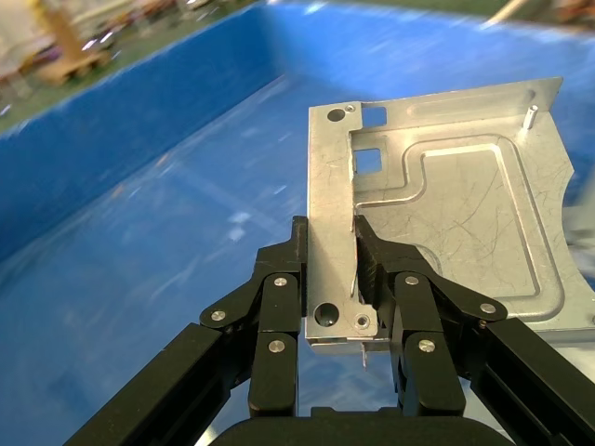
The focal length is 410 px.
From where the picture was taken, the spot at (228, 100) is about 18 in away.
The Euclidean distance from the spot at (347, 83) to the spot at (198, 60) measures 6 in.
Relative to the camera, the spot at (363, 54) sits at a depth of 16 in.
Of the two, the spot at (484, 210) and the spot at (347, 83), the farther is the spot at (347, 83).
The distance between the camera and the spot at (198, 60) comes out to 17 in.
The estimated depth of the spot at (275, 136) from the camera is 16 in.
